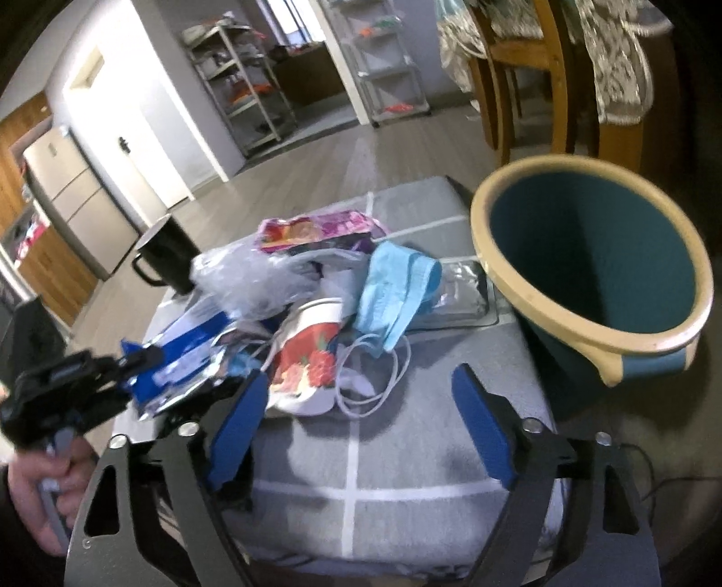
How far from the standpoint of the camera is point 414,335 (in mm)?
210

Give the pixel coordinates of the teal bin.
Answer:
[600, 267]

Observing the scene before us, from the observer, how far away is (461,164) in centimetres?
81.7

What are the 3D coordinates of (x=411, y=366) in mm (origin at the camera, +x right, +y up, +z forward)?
(36, -49, 194)

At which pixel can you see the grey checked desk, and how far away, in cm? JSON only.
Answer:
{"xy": [406, 452], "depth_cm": 15.6}

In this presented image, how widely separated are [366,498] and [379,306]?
13.6cm

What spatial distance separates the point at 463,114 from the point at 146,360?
1.583 meters

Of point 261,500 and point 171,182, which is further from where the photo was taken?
point 171,182

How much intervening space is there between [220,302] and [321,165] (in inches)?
46.82

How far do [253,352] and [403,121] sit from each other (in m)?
1.523

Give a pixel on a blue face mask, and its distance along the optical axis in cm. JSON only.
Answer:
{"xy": [397, 289], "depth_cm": 19.9}

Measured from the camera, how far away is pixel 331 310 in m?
0.185

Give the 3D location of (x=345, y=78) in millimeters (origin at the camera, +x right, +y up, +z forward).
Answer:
(-98, 1314, 1279)

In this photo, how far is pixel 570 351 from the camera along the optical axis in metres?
0.143

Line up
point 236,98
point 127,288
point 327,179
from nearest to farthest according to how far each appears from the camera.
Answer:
point 327,179, point 127,288, point 236,98

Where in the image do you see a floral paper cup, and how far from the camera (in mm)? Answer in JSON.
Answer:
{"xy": [312, 357], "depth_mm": 177}

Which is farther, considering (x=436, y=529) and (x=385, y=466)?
(x=385, y=466)

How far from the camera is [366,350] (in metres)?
0.207

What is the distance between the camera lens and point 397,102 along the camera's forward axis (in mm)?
1355

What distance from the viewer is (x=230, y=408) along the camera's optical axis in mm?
83

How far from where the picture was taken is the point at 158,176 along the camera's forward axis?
1.975 m
